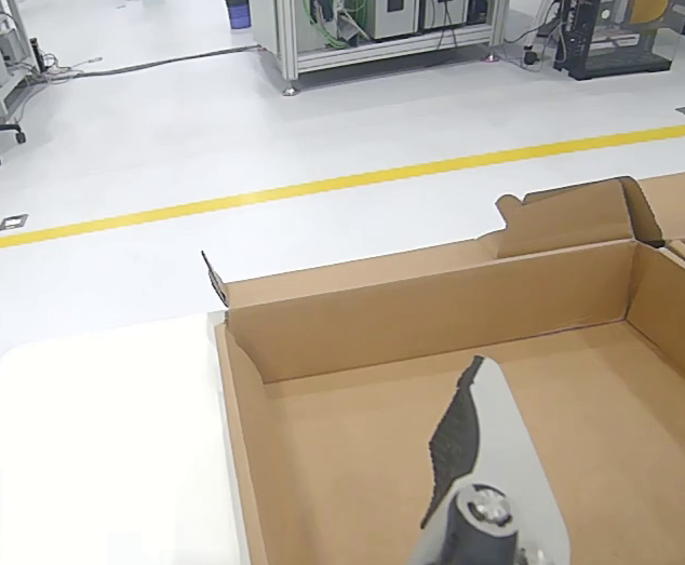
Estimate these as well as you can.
Looking through the camera, pixel <622, 387> is about 0.41 m away.
Pixel <551, 432> and pixel <622, 387> are 0.07 m apart.
The distance from the camera to pixel <356, 49> comes out to 3.17 m.
Checking pixel <394, 269> against pixel <62, 149>, the farther from the camera turns out to be pixel <62, 149>.
The z-distance from the camera to pixel <551, 432> is 0.37 m.
The scene depth at pixel <142, 88> is 3.36 m.
The 3D distance between pixel <394, 269> and pixel <632, 122> comes to 2.58 m.
Along the camera's viewing axis, pixel <632, 122> is 2.65 m out.
